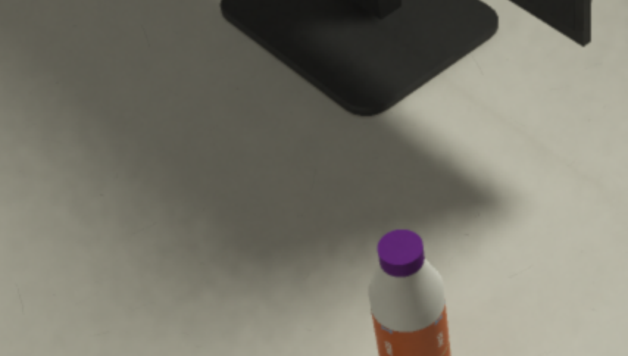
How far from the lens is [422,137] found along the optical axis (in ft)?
3.968

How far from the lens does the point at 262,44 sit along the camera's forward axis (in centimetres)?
130.4

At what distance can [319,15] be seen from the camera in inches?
51.75

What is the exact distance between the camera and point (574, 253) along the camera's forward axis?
1106mm

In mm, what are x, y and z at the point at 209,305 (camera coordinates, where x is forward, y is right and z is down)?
(1119, -80, 97)

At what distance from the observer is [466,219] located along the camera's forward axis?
114.3 cm

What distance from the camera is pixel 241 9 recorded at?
133.4cm

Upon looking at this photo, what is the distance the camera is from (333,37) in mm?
1292

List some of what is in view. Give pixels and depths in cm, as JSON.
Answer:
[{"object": "bottle", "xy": [409, 319], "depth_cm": 96.1}, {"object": "monitor", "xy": [415, 9], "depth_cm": 130.3}]

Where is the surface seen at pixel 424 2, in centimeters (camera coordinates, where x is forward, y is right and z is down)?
(130.8, 9.9, -15.7)

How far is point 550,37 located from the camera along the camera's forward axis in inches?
50.03
